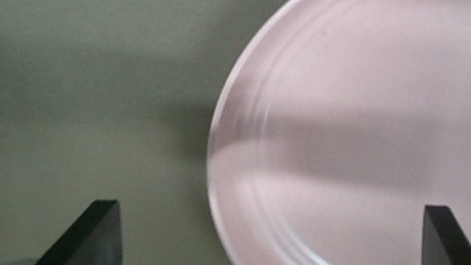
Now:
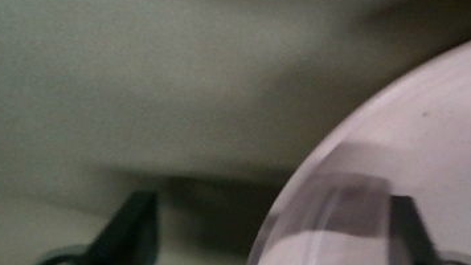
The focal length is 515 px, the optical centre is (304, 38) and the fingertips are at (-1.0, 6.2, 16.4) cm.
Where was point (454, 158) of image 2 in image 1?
[348, 64]
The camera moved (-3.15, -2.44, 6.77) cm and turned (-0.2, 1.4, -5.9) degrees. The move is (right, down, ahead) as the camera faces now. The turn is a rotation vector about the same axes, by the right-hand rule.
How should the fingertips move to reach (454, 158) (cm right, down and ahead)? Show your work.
Same point in image 1: (348, 64)
Lens distortion: small
Corrected for the turn = (348, 64) rotated by (0.2, -1.4, 5.9) degrees = (333, 66)
Shift in x = 333 − 454 = -121 px
Pixels from centre = 333 − 304 = 29 px
Depth = (focal length × move right − pixels from centre × move ahead) ÷ shift = (515 × (-3.15) − 29 × 6.77) ÷ (-121) = (-1622.25 − 196.33) ÷ (-121) = -1818.58 ÷ (-121) = 15.0 cm
Right of the camera = (x − centre x) × depth ÷ focal length = (454 − 304) × 15.0 ÷ 515 = 4.4 cm
Down from the camera = (y − centre y) × depth ÷ focal length = (158 − 38) × 15.0 ÷ 515 = 3.5 cm
From the fingertips = (right, down, depth) − fingertips = (4.4, 3.5, 15.0) − (-1.0, 6.2, 16.4) = (5.4, -2.7, -1.4) cm
Would the fingertips close on that exact spot? no
